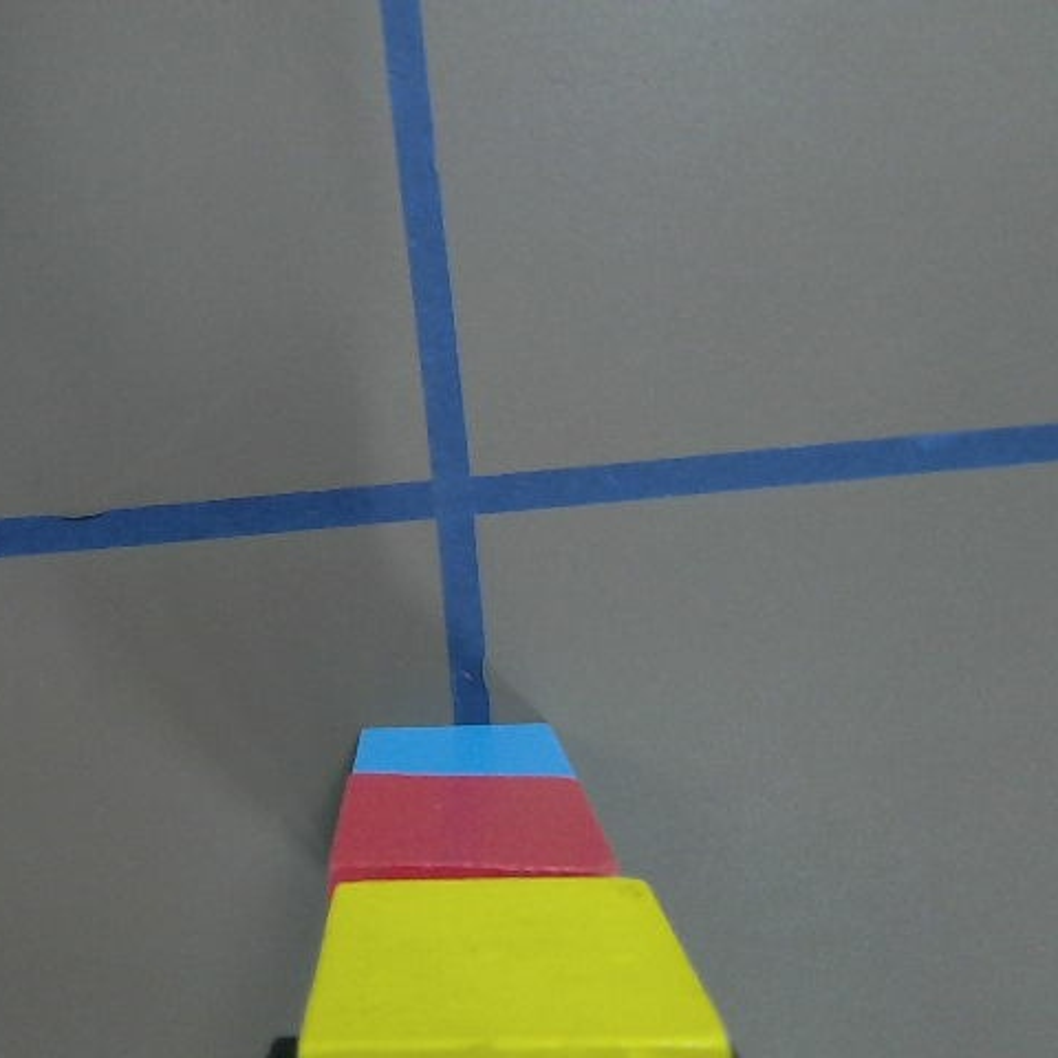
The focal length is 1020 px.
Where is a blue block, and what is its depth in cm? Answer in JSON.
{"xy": [468, 754], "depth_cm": 24.5}
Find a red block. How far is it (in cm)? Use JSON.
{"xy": [472, 829], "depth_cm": 20.1}
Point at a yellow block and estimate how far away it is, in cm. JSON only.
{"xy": [503, 970], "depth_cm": 14.6}
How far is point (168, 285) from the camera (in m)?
0.261
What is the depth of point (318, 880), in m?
0.274
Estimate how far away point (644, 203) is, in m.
0.262
